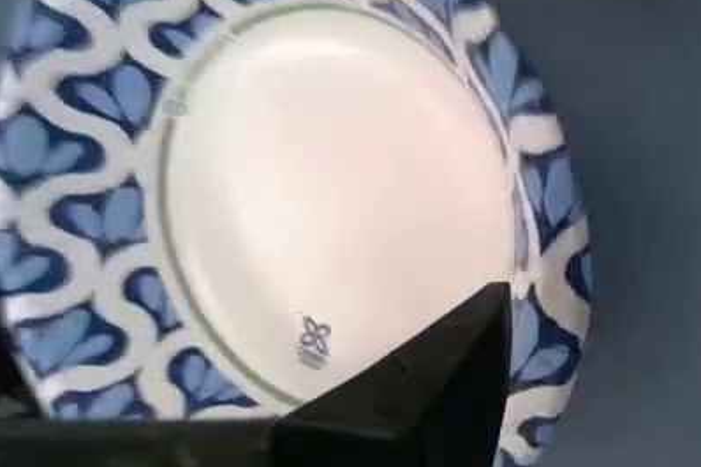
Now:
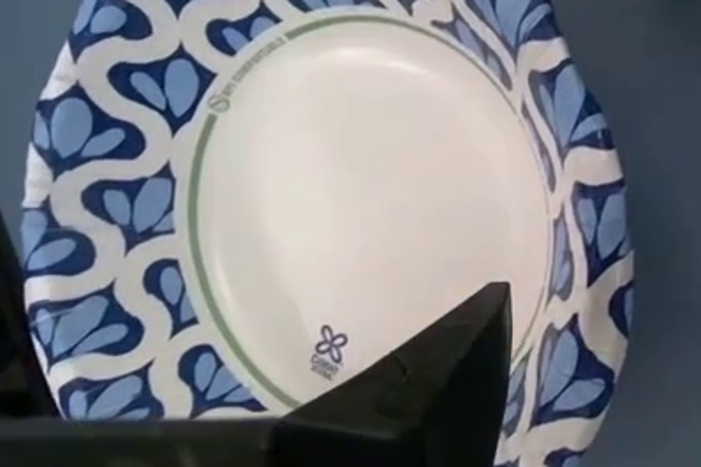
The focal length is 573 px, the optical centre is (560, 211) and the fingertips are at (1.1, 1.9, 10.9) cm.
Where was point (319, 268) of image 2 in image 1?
[295, 263]
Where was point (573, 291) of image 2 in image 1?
[530, 261]
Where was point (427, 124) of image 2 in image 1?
[385, 107]
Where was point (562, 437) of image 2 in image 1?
[533, 406]
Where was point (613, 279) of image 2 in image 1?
[567, 245]
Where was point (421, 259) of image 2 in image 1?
[395, 244]
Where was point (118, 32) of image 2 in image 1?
[59, 45]
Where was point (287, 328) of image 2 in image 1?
[271, 324]
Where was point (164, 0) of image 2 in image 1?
[99, 8]
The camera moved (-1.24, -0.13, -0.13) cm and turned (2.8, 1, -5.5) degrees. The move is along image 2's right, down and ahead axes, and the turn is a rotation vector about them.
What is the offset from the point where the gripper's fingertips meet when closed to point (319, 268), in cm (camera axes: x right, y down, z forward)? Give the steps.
Same point in image 1: (295, 263)
Lens distortion: small
Corrected for the turn = (295, 263) rotated by (-2.8, -1, 5.5) degrees = (276, 265)
Parallax in x = 276 - 319 = -43 px
Pixels from centre = 276 - 560 = -284 px
Depth = (focal length * move right - pixels from centre * move ahead) / parallax = (573 * (-1.24) - (-284) * (-0.13)) / (-43) = (-710.52 - 36.92) / (-43) = -747.44 / (-43) = 17.4 cm
Right of the camera = (x - centre x) * depth / focal length = (319 - 560) * 17.4 / 573 = -7.3 cm
Down from the camera = (y - centre y) * depth / focal length = (268 - 211) * 17.4 / 573 = 1.7 cm
Offset = (right, down, depth) - fingertips = (-7.3, 1.7, 17.4) - (1.1, 1.9, 10.9) = (-8.4, -0.2, 6.5) cm
Between the fingers? no
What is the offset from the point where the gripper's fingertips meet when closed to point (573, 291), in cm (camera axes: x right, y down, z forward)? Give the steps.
Same point in image 1: (530, 261)
Lens distortion: small
Corrected for the turn = (530, 261) rotated by (-2.8, -1, 5.5) degrees = (514, 286)
Parallax in x = 514 - 573 = -59 px
Pixels from centre = 514 - 560 = -46 px
Depth = (focal length * move right - pixels from centre * move ahead) / parallax = (573 * (-1.24) - (-46) * (-0.13)) / (-59) = (-710.52 - 5.98) / (-59) = -716.5 / (-59) = 12.1 cm
Right of the camera = (x - centre x) * depth / focal length = (573 - 560) * 12.1 / 573 = 0.3 cm
Down from the camera = (y - centre y) * depth / focal length = (291 - 211) * 12.1 / 573 = 1.7 cm
Offset = (right, down, depth) - fingertips = (0.3, 1.7, 12.1) - (1.1, 1.9, 10.9) = (-0.8, -0.2, 1.2) cm
Between the fingers? maybe
